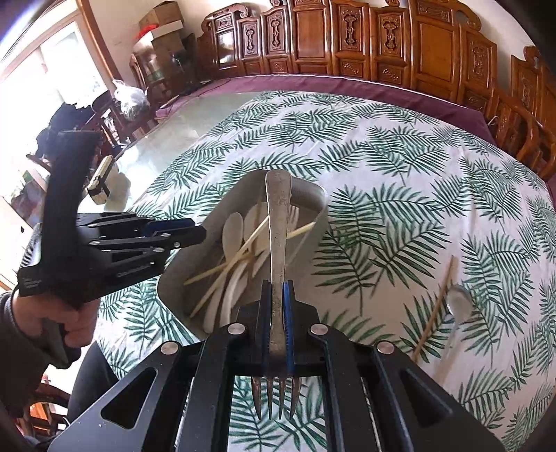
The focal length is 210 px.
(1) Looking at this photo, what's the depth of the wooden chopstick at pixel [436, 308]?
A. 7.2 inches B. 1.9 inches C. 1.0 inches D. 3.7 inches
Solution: A
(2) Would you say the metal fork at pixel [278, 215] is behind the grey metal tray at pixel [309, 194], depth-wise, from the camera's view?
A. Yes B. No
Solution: B
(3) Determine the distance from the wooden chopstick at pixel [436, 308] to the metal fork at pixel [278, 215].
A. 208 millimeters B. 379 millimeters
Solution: A
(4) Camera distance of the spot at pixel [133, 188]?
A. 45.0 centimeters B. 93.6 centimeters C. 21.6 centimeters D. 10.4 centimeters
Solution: A
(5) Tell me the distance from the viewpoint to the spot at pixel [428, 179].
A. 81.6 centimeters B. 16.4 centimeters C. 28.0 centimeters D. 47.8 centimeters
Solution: C
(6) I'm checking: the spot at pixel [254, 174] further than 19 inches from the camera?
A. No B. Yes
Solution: A
